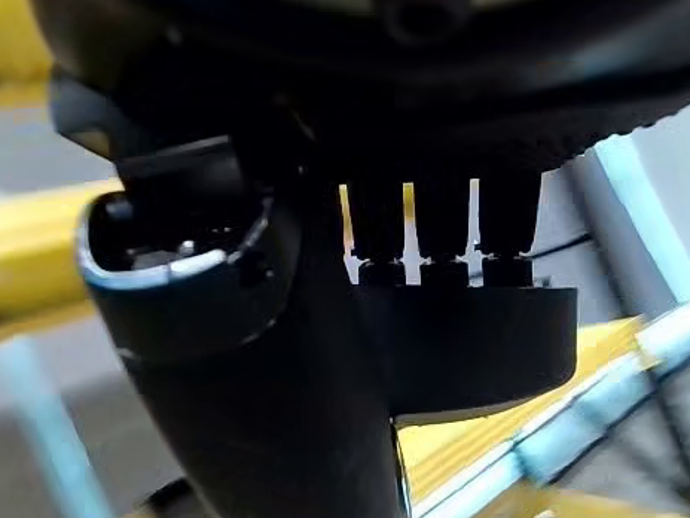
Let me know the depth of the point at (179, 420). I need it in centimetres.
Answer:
7.4
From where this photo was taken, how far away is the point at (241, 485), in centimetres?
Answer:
7.9
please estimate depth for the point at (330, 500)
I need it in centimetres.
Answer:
8.1
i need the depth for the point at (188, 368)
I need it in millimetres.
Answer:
69
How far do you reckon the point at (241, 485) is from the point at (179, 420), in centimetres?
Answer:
1.7
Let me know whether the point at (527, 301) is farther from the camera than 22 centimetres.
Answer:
No
